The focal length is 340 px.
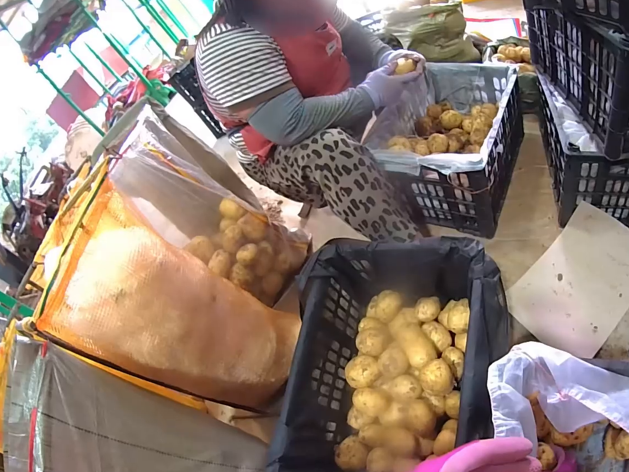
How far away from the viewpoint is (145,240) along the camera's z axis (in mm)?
522

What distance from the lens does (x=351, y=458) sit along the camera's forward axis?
637 mm

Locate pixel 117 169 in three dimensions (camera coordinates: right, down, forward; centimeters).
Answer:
(-39.5, -14.6, 58.7)

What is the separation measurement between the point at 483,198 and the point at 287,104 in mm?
502

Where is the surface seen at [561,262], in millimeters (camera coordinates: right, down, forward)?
(615, 46, 693)

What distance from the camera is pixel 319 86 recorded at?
80.2cm

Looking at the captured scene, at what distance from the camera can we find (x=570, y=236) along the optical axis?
701mm

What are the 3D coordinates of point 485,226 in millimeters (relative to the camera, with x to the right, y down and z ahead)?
(449, -38, 825)

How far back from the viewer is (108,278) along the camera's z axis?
452 millimetres

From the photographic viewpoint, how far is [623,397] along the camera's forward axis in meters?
0.280

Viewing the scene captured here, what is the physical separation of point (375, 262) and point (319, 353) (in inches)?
8.65

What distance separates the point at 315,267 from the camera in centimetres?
70.5

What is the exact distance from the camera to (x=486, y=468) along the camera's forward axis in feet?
0.608

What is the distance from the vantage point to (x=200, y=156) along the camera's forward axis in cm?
95.4

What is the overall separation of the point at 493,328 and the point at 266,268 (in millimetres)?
644

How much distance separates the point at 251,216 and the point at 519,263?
0.747m
